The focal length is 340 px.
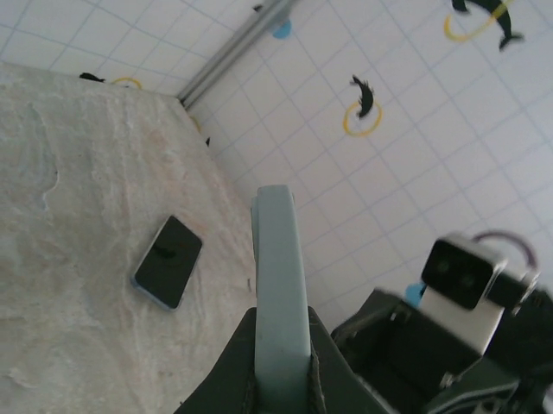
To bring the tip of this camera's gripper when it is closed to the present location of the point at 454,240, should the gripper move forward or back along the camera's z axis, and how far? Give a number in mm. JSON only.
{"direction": "forward", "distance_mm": 140}

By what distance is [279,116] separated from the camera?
0.744m

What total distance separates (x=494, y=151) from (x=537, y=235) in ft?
0.545

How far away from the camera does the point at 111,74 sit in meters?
0.613

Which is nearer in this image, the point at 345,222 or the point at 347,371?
the point at 347,371

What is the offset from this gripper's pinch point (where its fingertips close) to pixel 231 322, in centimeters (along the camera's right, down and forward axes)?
(-6.8, 13.8, 41.2)

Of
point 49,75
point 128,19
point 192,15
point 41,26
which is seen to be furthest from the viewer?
point 192,15

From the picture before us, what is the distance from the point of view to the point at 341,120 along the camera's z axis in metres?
0.693

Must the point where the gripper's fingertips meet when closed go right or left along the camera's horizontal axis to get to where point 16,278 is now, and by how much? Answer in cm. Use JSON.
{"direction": "left", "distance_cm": 24.8}

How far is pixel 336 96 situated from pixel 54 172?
518 mm

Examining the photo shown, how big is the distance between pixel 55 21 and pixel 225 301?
1.534 feet

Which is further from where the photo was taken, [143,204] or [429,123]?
[429,123]

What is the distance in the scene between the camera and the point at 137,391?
0.349 metres

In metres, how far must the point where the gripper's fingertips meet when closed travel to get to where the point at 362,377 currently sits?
0.190

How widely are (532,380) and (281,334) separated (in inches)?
11.87

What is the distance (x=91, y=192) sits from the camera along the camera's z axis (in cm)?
44.0

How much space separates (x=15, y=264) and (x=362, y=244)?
58.8 cm

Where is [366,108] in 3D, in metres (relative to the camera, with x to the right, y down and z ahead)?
(0.181, -0.200, 0.670)

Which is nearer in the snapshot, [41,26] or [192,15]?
[41,26]

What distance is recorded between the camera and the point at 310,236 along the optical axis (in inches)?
29.94

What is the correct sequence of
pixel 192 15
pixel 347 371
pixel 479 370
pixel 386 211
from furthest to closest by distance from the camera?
pixel 386 211, pixel 192 15, pixel 479 370, pixel 347 371

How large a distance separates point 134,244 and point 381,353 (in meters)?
0.337

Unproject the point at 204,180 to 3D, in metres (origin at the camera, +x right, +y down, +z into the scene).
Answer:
(-0.139, -0.055, 0.662)

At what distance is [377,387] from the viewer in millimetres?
240

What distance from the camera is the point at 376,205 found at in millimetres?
695

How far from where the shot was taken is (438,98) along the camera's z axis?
61.9 cm

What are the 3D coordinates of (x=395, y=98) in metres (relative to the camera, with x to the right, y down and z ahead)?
(0.230, -0.211, 0.647)
